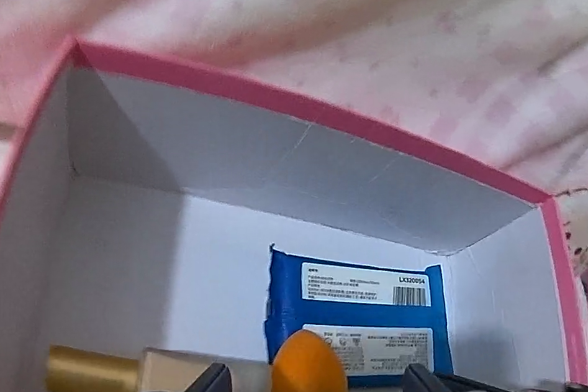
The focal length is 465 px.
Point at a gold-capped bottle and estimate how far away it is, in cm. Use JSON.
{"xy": [104, 373], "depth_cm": 19.7}
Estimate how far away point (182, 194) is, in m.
0.28
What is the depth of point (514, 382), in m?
0.27
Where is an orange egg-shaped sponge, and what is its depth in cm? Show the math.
Pixel: (310, 386)
Endpoints: (271, 378), (346, 378)
Apparent size = 346 - 271 = 75 px
Actual size ≈ 3.8 cm
Distance from the camera = focal length * actual size / apparent size = 465 * 3.8 / 75 = 23.6 cm
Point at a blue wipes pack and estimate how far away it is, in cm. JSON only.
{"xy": [361, 311], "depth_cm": 28.4}
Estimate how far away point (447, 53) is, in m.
0.23
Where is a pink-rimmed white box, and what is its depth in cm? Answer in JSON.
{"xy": [21, 145], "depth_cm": 14.2}
